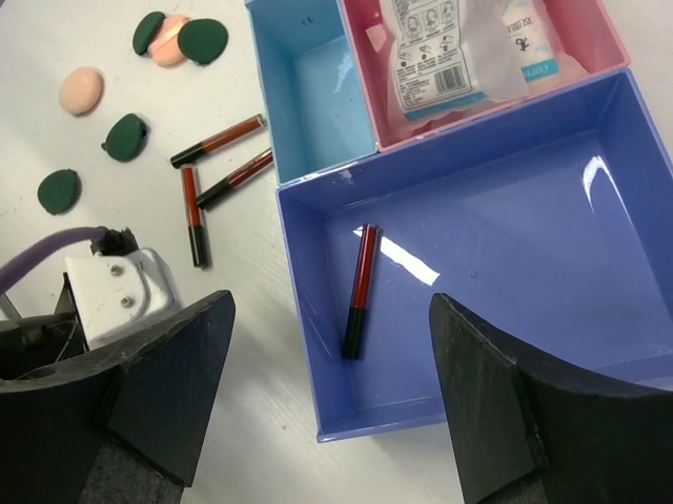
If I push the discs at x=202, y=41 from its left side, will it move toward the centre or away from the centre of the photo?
toward the centre
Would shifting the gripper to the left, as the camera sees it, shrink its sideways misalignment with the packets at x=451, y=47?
no
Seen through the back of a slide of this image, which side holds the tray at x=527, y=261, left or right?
left
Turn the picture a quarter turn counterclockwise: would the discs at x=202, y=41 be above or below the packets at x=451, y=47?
below
